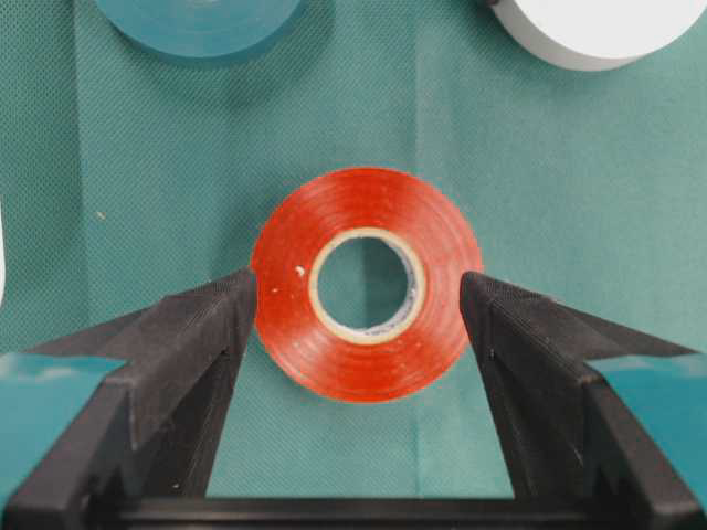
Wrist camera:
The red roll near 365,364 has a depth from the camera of 22.2 centimetres.
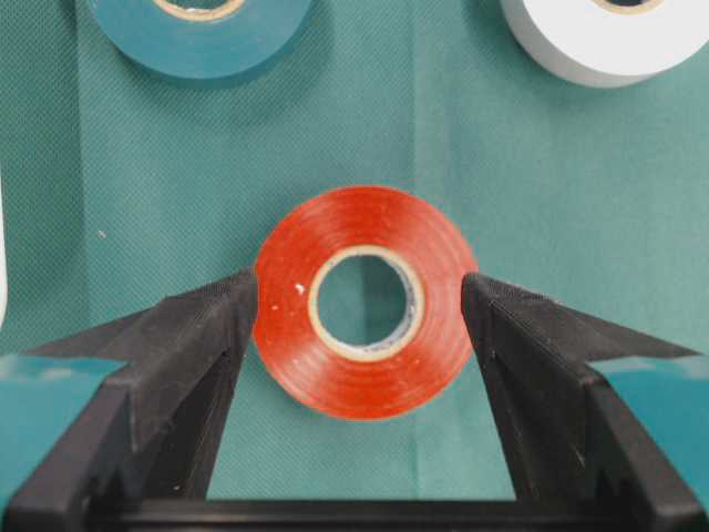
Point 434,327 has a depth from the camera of 22.5 centimetres.
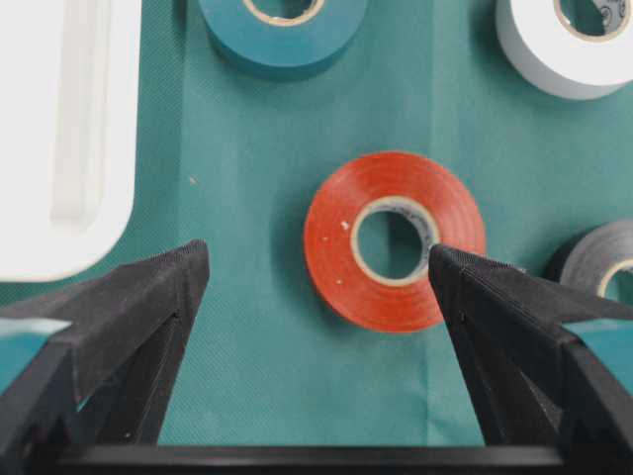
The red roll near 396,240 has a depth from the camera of 27.5 centimetres.
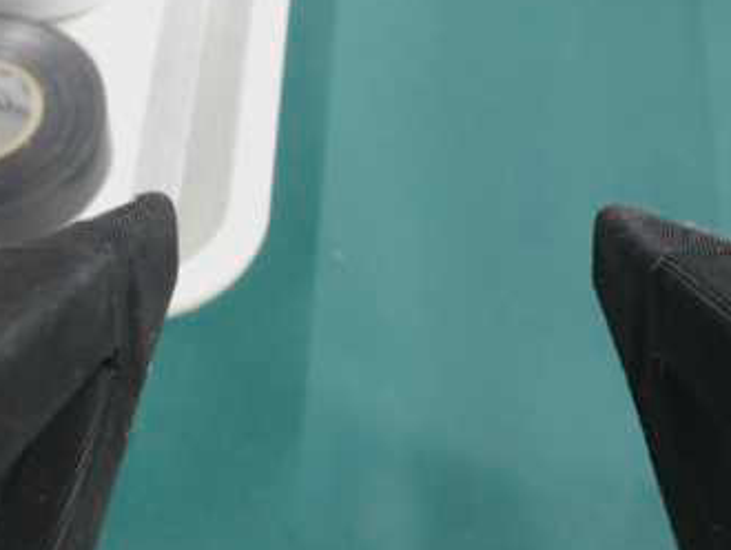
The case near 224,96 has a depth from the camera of 36.7 centimetres.
